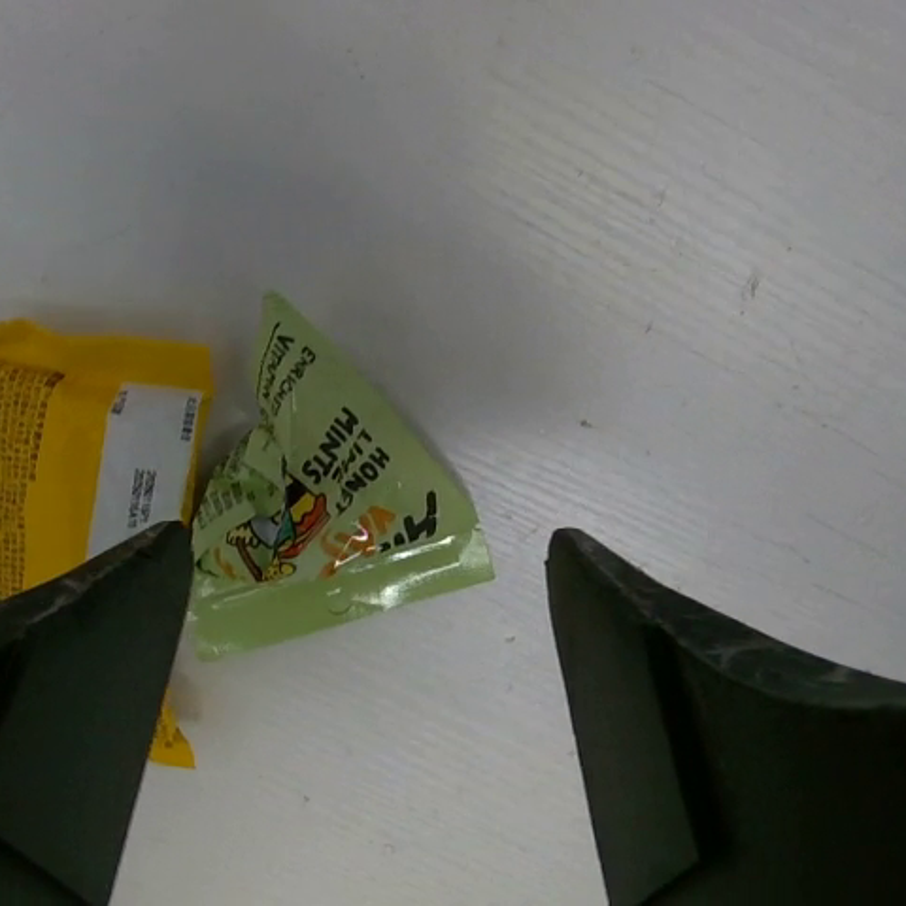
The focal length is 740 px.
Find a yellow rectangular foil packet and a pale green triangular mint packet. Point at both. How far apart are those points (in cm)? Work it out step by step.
Yellow rectangular foil packet: pixel (87, 474), depth ~ 18.9 cm
Pale green triangular mint packet: pixel (340, 512), depth ~ 18.5 cm
Difference in the image plane ~ 6.6 cm
Depth difference = 18.9 - 18.5 = 0.4 cm
Straight-line distance = sqrt(difference in the image plane**2 + depth difference**2) = sqrt(6.6**2 + 0.4**2) = 6.6 cm
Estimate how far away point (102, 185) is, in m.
0.18
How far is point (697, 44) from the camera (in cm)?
16.6
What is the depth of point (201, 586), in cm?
19.9
